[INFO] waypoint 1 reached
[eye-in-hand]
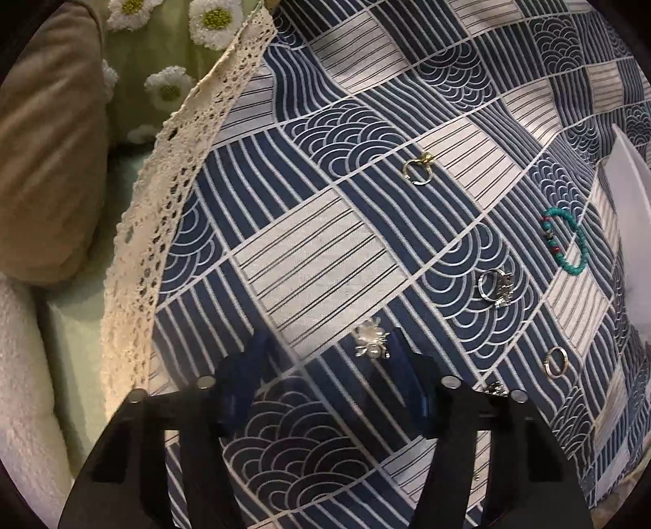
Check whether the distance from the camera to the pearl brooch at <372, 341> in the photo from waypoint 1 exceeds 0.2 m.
no

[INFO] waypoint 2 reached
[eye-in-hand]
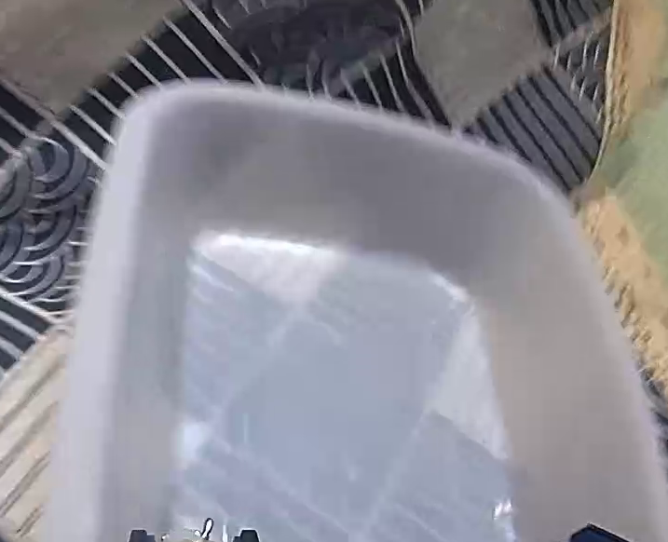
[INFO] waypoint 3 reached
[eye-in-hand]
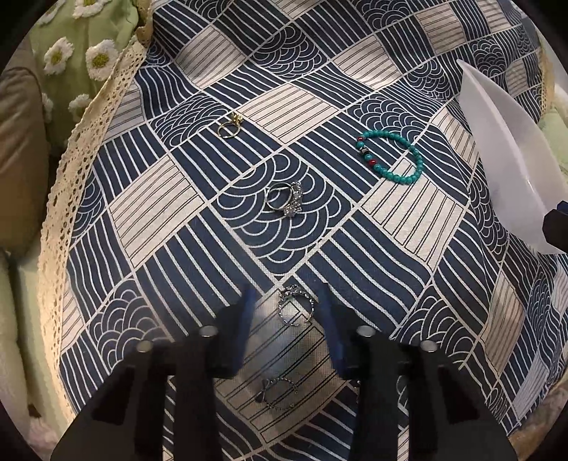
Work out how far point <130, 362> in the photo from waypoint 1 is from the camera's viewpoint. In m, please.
0.114

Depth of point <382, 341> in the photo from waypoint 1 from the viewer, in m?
0.122

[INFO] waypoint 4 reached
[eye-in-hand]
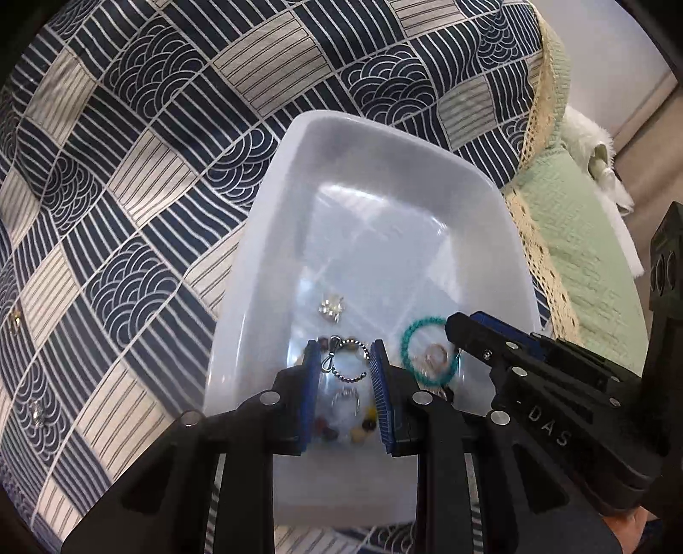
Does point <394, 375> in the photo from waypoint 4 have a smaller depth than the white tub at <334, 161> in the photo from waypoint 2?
yes

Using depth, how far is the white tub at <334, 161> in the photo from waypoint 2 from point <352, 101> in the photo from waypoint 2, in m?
0.032

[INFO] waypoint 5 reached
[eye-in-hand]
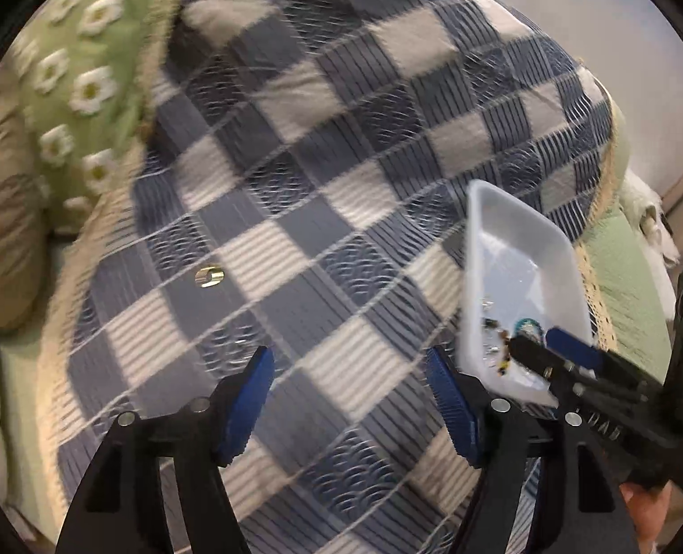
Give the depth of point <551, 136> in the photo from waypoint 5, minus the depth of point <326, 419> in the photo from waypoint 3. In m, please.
0.174

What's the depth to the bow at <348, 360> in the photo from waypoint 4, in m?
0.177

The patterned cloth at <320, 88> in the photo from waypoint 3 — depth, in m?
0.195

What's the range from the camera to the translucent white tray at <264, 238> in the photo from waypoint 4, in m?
0.123

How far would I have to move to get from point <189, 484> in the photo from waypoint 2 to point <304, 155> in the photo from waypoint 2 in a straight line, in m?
0.151

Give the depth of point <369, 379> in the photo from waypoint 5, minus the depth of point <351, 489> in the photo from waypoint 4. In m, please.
0.100

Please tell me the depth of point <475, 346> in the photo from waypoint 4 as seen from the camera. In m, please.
0.121

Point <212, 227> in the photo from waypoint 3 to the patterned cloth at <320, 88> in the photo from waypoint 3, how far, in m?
0.185

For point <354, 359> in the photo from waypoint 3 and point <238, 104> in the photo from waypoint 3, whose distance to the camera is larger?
point <238, 104> in the photo from waypoint 3

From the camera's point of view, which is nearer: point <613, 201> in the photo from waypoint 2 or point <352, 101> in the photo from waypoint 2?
point <352, 101> in the photo from waypoint 2

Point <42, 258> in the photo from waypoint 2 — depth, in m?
0.230

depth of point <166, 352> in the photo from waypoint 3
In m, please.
0.064

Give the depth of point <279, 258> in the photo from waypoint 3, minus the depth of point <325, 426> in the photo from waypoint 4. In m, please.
-0.021

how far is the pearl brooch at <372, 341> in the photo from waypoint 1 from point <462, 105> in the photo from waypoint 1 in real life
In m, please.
0.226

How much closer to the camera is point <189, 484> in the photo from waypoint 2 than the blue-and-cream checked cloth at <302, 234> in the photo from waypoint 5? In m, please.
0.118

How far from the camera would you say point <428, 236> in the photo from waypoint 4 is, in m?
0.255

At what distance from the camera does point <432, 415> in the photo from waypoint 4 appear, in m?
0.067

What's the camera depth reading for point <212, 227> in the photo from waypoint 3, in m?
0.140

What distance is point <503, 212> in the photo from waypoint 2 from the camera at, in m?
0.280

